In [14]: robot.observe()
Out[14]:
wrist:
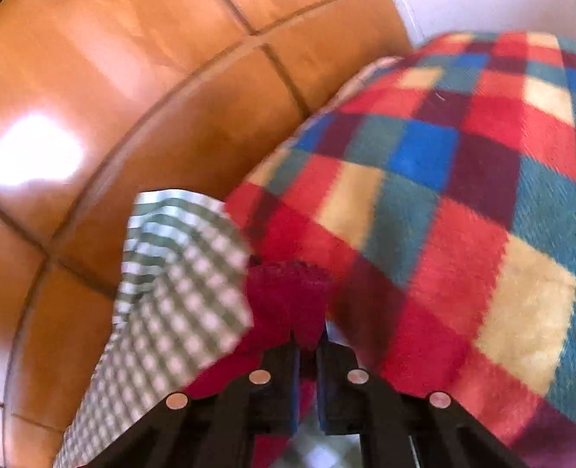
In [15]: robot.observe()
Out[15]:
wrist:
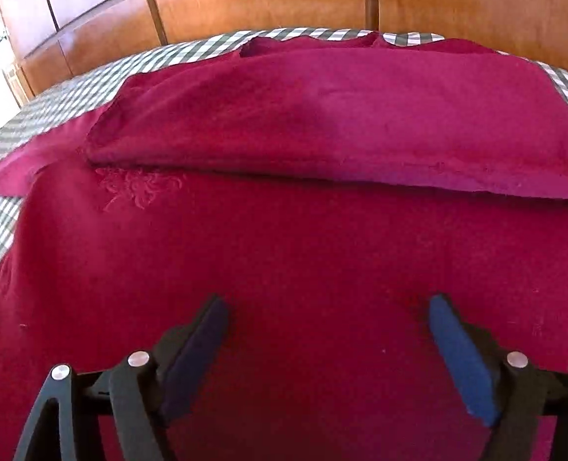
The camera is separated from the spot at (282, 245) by 12 cm.
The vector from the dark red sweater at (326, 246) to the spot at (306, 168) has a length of 4 cm.
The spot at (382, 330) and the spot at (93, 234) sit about 15 cm from each other.
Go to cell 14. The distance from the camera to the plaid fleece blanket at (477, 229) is 9 cm.
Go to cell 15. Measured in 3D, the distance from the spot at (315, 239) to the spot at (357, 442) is 8 cm.
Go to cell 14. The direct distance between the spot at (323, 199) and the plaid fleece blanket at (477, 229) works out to 9 cm.
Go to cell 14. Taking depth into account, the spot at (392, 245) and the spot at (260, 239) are 10 cm apart.
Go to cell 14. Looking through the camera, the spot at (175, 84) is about 26 cm away.
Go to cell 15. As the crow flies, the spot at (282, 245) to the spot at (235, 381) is 5 cm.
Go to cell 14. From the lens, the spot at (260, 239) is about 19 cm away.
